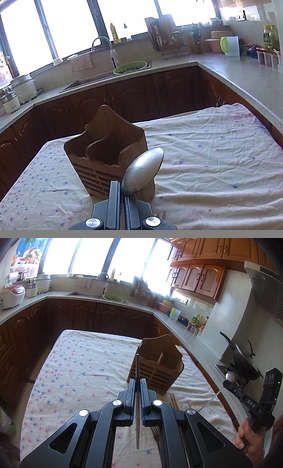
The z-distance from the camera to the metal spoon at (144, 171) is 108 mm.
The scene depth at the point at (43, 55) is 2008 mm.
Comparing the point at (18, 157) with the point at (58, 123), the object at greater depth is the point at (58, 123).
A straight line from the metal spoon at (144, 171) to the point at (58, 123) would be 1608 mm long.
The camera sees the point at (245, 5) at a depth of 1118 mm.
